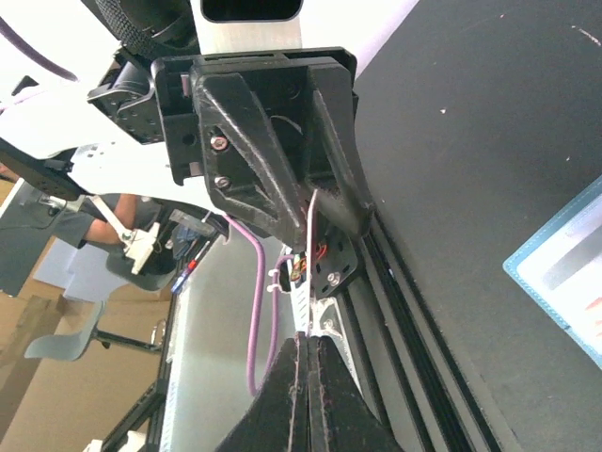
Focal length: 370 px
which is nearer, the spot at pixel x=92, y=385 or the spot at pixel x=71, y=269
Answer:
the spot at pixel x=92, y=385
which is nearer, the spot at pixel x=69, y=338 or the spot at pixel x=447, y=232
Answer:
the spot at pixel x=447, y=232
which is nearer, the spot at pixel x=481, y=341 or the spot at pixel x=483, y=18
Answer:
the spot at pixel x=481, y=341
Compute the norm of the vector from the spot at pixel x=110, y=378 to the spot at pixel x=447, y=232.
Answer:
2.76m
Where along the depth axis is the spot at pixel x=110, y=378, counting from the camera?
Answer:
2.48m
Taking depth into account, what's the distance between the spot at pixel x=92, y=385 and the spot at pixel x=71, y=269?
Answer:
1.23m
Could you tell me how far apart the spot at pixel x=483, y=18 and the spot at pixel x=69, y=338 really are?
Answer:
2.55m
